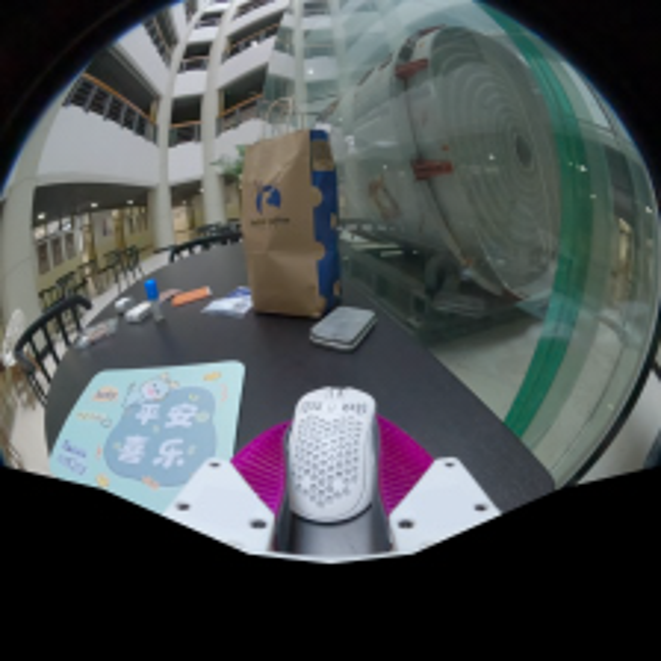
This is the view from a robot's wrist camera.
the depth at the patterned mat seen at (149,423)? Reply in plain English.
Along the camera's viewing axis, the patterned mat seen at (149,423) is 20.4 cm out.
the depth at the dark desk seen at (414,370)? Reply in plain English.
Along the camera's viewing axis, the dark desk seen at (414,370) is 28.0 cm out.
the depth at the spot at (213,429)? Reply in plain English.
Along the camera's viewing axis, the spot at (213,429) is 20.8 cm out.
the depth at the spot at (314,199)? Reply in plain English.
Along the camera's viewing axis, the spot at (314,199) is 32.7 cm out.
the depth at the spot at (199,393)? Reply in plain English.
Along the camera's viewing axis, the spot at (199,393) is 25.3 cm out.
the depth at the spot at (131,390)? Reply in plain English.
Along the camera's viewing axis, the spot at (131,390) is 24.6 cm out.
